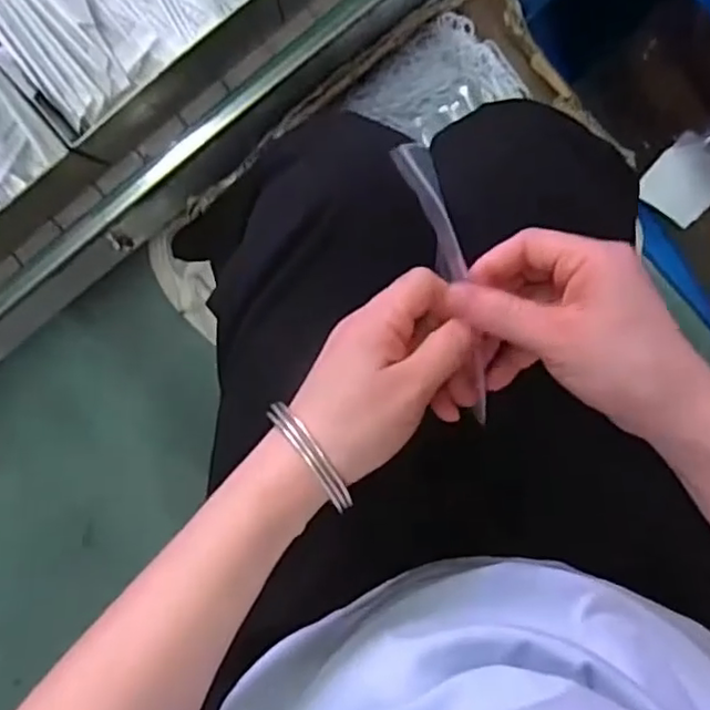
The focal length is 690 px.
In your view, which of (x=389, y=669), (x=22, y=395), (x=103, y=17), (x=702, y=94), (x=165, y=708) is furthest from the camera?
(x=22, y=395)

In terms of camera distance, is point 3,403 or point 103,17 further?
point 3,403

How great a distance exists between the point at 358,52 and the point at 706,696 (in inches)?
19.63

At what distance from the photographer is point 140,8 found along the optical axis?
15.87 inches

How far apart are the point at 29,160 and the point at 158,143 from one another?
8.5 centimetres

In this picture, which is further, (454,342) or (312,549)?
(312,549)

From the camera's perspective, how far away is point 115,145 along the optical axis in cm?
46.4

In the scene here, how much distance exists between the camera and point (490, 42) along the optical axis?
66.5 centimetres

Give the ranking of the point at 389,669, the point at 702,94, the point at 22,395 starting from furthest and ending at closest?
the point at 22,395 → the point at 702,94 → the point at 389,669

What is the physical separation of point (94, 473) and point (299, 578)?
1.632 feet

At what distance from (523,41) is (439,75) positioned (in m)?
0.10

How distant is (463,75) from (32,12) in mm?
400

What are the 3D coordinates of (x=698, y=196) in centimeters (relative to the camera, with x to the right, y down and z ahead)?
(30.5, -14.1, 61.8)

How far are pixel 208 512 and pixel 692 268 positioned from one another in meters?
0.66

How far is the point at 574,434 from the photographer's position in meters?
0.43

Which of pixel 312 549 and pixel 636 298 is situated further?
pixel 312 549

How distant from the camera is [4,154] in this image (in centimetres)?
43.0

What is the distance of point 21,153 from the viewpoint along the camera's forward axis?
0.45 m

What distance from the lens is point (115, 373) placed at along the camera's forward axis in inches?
31.87

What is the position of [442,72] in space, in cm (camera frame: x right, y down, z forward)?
(8.4, -27.0, 66.4)

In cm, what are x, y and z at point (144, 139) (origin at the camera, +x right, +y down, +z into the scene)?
(-14.5, -14.9, 47.6)

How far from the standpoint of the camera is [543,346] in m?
0.32

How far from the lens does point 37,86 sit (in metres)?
0.41
